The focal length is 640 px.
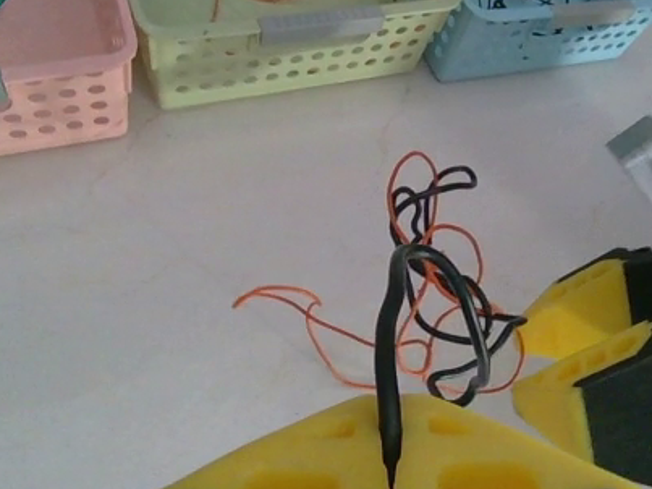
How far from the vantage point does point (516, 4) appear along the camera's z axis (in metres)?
0.54

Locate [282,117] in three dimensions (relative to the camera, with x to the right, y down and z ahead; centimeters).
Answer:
(-2.9, -8.7, 43.4)

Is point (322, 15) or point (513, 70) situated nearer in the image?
point (322, 15)

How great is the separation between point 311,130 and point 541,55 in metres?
0.20

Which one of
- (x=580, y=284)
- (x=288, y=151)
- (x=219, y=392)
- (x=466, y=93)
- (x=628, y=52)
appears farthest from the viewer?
(x=628, y=52)

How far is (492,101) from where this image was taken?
0.48 m

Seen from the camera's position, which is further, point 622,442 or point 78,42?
point 78,42

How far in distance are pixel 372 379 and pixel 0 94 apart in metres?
0.24

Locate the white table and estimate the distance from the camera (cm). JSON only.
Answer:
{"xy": [110, 290], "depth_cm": 36.0}

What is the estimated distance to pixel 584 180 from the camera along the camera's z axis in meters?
0.47

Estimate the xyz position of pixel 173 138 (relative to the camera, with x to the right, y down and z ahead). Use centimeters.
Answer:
(-9.6, -6.8, 41.0)

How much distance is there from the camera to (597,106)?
1.653 ft

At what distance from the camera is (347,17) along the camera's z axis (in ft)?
1.23

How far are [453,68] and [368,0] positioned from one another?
94 millimetres

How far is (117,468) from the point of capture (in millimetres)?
322

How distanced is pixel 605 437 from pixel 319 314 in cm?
18.5

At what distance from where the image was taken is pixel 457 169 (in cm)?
44.0

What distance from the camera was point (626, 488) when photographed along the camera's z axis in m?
0.07

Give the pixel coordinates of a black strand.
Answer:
(387,339)
